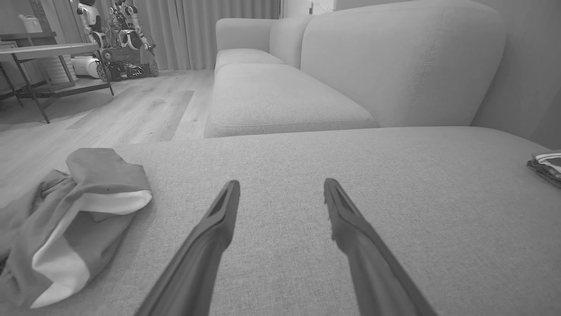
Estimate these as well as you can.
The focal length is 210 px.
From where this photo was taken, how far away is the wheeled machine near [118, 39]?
258 cm
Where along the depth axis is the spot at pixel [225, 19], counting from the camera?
250 cm
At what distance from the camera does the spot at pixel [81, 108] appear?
167 cm
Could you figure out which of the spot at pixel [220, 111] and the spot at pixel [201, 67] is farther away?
the spot at pixel [201, 67]
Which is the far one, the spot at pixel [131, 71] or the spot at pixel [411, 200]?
the spot at pixel [131, 71]
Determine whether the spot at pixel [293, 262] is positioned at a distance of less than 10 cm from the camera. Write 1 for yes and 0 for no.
0
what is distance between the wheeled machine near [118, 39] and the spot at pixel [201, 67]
109 cm
